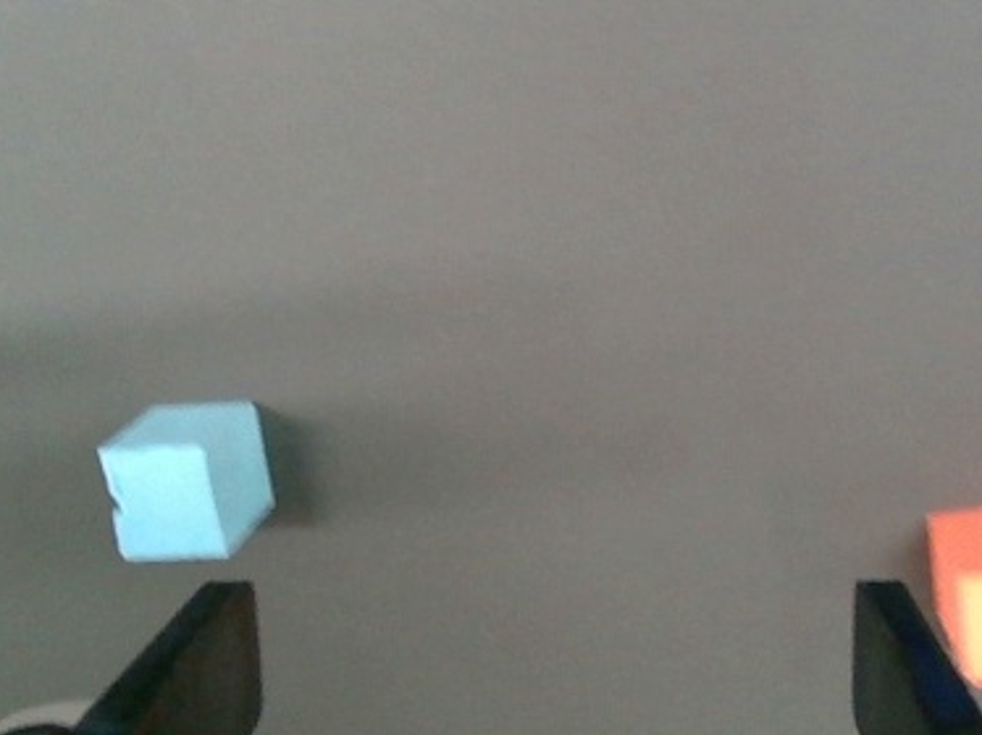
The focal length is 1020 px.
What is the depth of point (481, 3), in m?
0.500
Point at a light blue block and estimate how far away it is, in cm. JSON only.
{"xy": [185, 465], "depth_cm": 51.3}
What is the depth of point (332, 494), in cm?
57.6
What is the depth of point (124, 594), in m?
0.602
